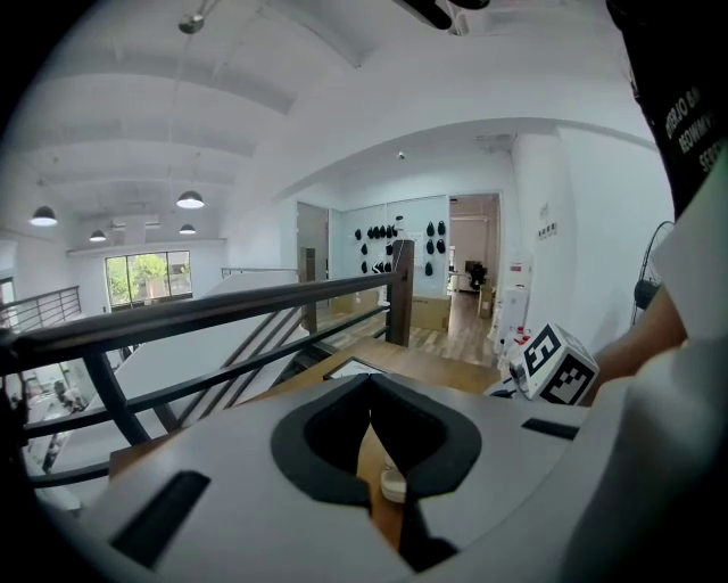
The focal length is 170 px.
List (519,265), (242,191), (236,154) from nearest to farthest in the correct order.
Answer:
(519,265) < (236,154) < (242,191)

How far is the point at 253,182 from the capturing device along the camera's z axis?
2.74 m

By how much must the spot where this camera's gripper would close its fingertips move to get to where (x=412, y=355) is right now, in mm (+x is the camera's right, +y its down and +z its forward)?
(176, 206, 529)

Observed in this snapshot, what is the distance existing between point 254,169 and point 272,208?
1.08 metres

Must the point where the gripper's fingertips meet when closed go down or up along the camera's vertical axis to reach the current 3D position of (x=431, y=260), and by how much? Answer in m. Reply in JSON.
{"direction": "up", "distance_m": 0.600}

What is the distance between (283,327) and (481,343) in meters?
2.71

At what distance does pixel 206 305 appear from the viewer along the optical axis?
1.127ft

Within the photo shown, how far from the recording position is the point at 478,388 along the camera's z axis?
0.42 m

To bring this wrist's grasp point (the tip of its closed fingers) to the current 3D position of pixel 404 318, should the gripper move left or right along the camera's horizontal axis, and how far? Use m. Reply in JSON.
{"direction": "right", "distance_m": 0.325}

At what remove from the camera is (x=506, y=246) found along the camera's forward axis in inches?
88.25

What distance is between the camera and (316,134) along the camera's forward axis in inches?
63.51

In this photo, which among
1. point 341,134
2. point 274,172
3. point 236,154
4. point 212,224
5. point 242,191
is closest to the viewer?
point 341,134

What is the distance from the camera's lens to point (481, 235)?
4.88 meters

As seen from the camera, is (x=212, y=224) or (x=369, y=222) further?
(x=212, y=224)

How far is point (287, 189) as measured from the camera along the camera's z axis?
2.11 metres

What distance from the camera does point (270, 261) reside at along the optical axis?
117.57 inches

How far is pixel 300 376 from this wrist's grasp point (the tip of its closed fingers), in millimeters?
514

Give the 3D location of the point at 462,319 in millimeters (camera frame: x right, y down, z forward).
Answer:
(1936, 588, 3146)

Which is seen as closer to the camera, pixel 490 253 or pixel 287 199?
pixel 287 199

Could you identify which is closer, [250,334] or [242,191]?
[250,334]

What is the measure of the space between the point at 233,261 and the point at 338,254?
10.896ft

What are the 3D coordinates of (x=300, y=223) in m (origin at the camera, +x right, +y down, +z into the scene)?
(-1.316, -1.350, 3.232)

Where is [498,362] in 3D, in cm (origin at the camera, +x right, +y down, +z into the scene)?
(144.1, 78.8, 150.2)

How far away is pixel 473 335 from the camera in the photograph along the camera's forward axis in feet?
7.89

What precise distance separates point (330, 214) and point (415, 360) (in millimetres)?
3862

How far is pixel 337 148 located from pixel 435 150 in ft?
7.30

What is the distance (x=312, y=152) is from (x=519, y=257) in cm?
277.2
